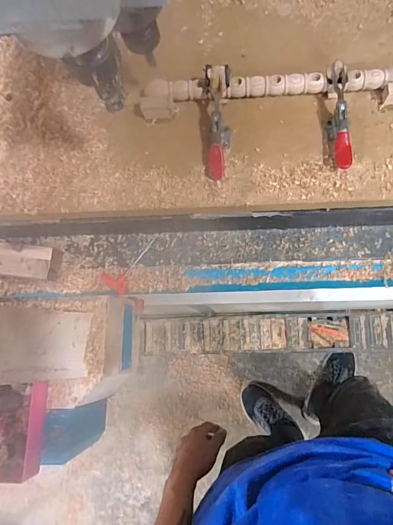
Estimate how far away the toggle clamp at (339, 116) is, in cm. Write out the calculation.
Endpoints: (334, 62), (341, 169)
True size ≈ 16.7 cm
Size in pixels = √((341 − 334)² + (169 − 62)²) = 107 px
Focal length ≈ 370 px
Depth = focal length × true size ÷ size in pixels = 370 × 16.7 ÷ 107 = 57.7 cm
